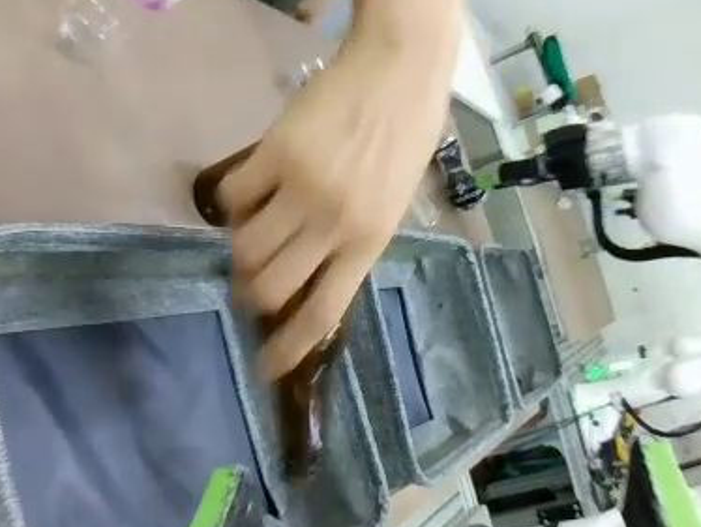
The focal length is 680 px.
(1) Between the spot at (402,49) and the spot at (488,381), what's closest to the camera?
Solution: The spot at (402,49).
(2) Distance from camera: which is greater, the spot at (548,66) or the spot at (475,96)?
Solution: The spot at (548,66).
(3) Distance of the spot at (679,374) from the lens? Roughly is fine.
Solution: Approximately 1.9 m.
(4) Find out if the spot at (525,201) is farther than 2.6 m from the camera
Reply YES or NO.
Solution: NO.
(5) Report the depth value at the spot at (536,209). Roughly is fine.
Solution: Approximately 2.1 m.
